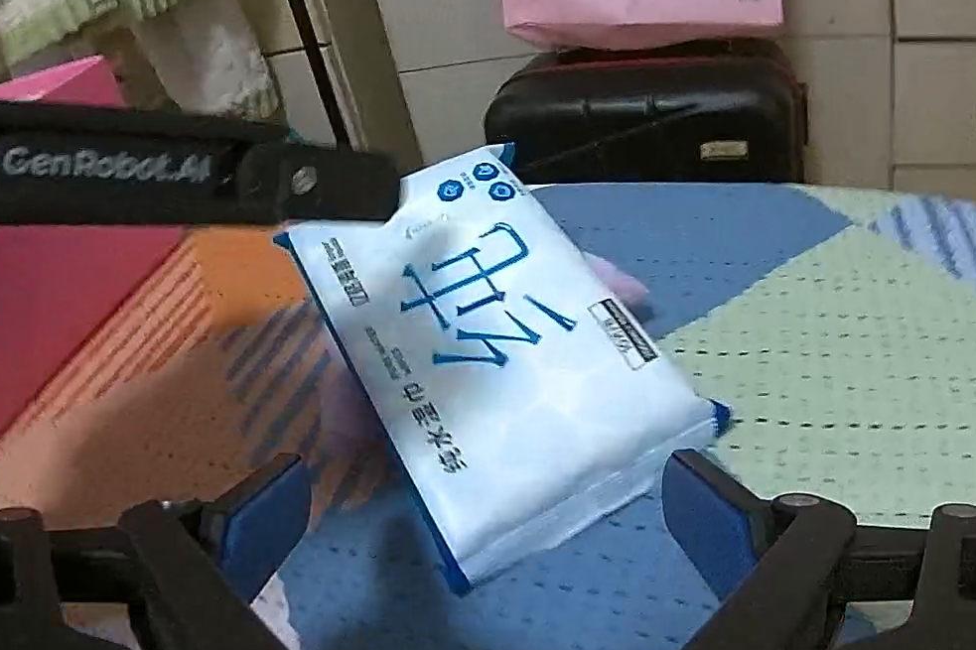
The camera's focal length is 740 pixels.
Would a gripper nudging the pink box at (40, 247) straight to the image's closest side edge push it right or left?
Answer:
left
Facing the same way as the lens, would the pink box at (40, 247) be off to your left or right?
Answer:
left
